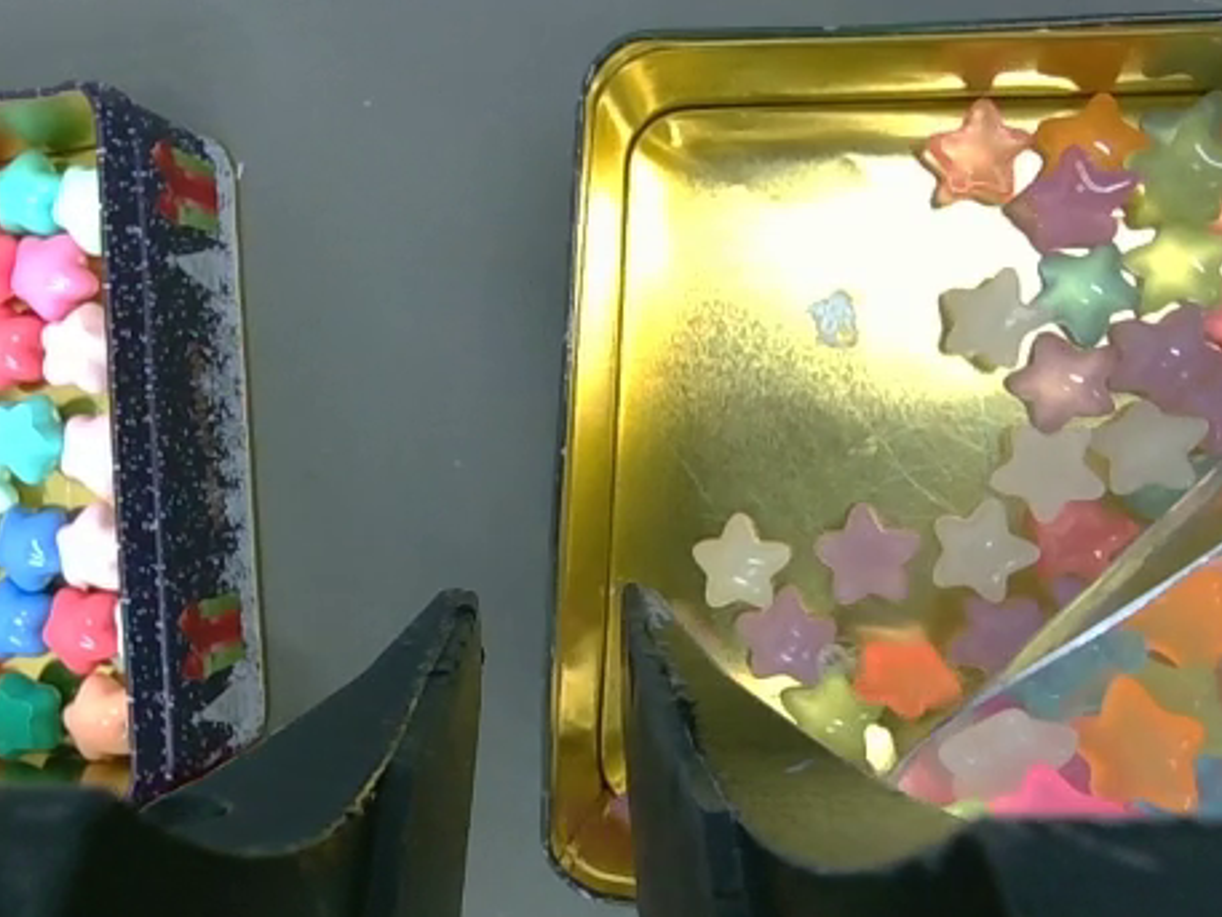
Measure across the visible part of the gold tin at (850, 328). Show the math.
Real size ≈ 11.8 cm
Opposite edges: (590, 85), (996, 464)
Apparent size = √((996 - 590)² + (464 - 85)²) = 555 px
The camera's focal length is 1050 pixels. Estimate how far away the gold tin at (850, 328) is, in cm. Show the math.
Distance = focal length × real size / apparent size = 1050 × 11.8 / 555 = 22.3 cm
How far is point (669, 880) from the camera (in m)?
0.084
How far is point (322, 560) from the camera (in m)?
0.279
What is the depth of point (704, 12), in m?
0.245
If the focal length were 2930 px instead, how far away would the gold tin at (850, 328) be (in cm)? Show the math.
Distance = focal length × real size / apparent size = 2930 × 11.8 / 555 = 62.3 cm
